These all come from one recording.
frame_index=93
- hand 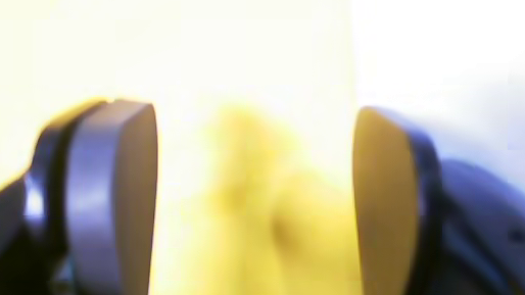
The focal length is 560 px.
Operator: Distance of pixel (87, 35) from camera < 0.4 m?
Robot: Yep.
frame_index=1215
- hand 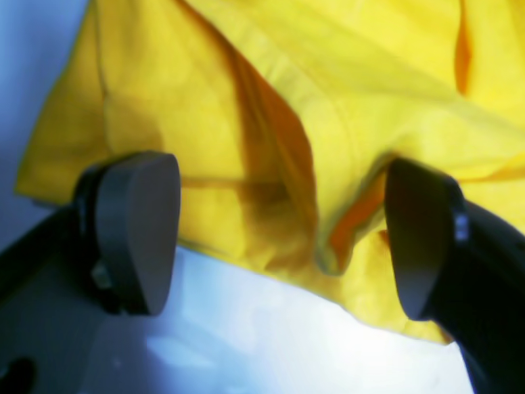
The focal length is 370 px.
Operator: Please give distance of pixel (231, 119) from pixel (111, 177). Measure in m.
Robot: 0.078
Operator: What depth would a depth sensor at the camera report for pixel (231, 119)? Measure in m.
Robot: 0.149
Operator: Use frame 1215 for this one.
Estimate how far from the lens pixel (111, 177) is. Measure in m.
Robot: 0.077
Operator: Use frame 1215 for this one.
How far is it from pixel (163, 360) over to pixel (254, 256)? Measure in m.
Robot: 0.070
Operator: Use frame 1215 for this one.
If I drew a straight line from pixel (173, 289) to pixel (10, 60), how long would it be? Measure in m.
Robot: 0.138
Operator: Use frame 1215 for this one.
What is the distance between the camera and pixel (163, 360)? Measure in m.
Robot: 0.182
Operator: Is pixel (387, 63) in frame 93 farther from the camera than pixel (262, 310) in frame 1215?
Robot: Nope.
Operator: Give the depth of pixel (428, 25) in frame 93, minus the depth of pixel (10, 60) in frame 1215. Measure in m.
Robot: -0.034
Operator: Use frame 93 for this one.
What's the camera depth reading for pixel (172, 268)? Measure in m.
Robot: 0.178
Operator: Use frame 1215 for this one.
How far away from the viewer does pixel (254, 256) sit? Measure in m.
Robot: 0.174
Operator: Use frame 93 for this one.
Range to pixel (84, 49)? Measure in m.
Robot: 0.194
